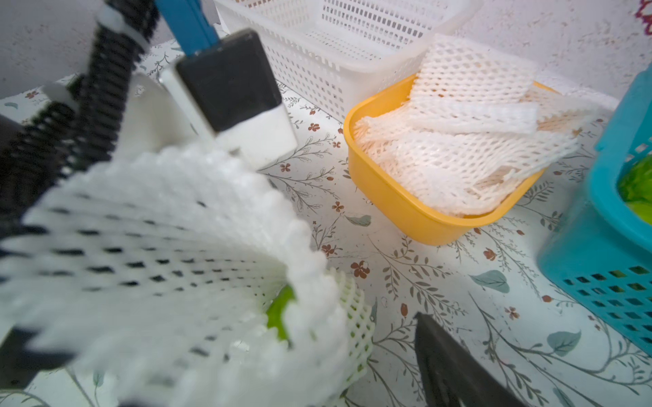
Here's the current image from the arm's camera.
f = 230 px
Give the depth of pixel (397, 312) relative to the camera.
~20 centimetres
Find the distance between the yellow tub at (387, 197) and pixel (378, 116).
~9 centimetres
